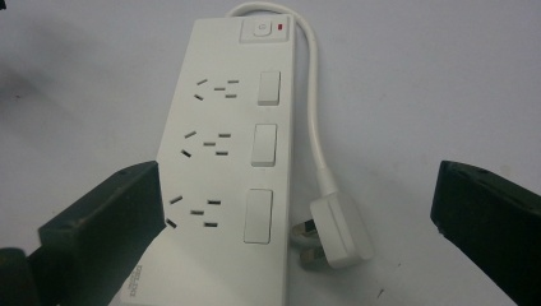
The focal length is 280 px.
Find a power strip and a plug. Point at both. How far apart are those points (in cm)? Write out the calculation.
Power strip: pixel (213, 263), depth ≈ 14.4 cm
Plug: pixel (337, 225), depth ≈ 13.5 cm
Difference across the image ≈ 6.6 cm
Depth difference = 14.4 − 13.5 = 0.9 cm
Straight-line distance = √(difference across the image² + depth difference²) = √(6.6² + 0.9²) = 6.7 cm
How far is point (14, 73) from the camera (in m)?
0.267
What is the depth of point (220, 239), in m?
0.149
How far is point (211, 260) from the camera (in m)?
0.145
